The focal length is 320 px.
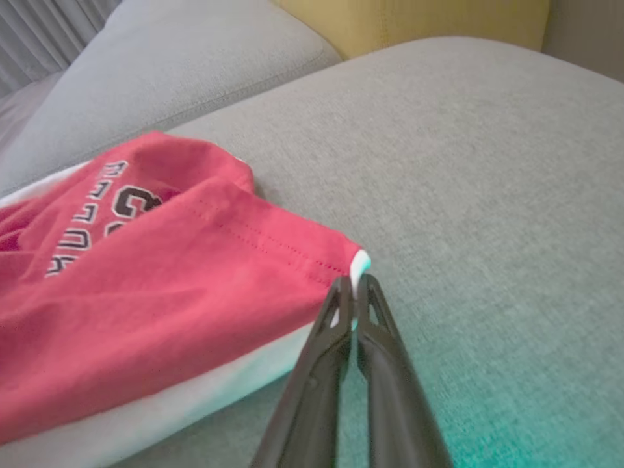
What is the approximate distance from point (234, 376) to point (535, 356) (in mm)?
102

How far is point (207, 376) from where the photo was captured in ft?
0.35

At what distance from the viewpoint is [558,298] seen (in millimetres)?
107

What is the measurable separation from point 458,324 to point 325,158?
0.420ft

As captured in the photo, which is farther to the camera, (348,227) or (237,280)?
(348,227)

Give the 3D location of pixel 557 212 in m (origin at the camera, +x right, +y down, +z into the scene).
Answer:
(0.109, -0.010, 0.131)

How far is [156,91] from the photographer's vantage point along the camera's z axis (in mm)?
485

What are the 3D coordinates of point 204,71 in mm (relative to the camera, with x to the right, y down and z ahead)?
(-149, -227, 487)

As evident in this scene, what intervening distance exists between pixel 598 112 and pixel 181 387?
0.26 m

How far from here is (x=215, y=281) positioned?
0.13 meters

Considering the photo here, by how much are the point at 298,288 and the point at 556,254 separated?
10.4 centimetres

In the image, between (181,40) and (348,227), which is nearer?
(348,227)

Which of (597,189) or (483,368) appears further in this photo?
(597,189)

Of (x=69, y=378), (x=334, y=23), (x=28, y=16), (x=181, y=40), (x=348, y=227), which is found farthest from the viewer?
(x=28, y=16)

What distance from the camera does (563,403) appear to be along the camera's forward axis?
86mm

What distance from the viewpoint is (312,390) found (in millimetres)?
66

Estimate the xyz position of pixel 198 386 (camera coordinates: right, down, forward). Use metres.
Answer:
(-0.037, 0.051, 0.107)

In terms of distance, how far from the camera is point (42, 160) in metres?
0.47

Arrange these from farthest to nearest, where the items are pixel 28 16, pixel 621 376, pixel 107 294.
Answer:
1. pixel 28 16
2. pixel 107 294
3. pixel 621 376

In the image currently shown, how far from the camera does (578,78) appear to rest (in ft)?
0.70

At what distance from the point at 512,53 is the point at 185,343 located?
328mm

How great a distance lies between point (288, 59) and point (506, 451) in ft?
1.68

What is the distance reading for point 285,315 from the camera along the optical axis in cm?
10.8
